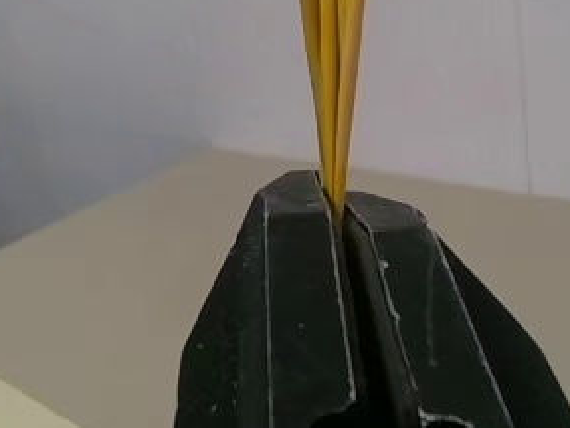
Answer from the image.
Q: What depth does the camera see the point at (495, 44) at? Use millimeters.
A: I'd say 567 mm.
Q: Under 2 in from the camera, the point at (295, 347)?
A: No
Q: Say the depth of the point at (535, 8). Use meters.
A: 0.538 m or so.
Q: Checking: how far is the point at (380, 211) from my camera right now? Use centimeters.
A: Maybe 8.3 cm.
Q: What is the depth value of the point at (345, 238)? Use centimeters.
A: Approximately 8.2 cm.
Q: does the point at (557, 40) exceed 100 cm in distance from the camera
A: No
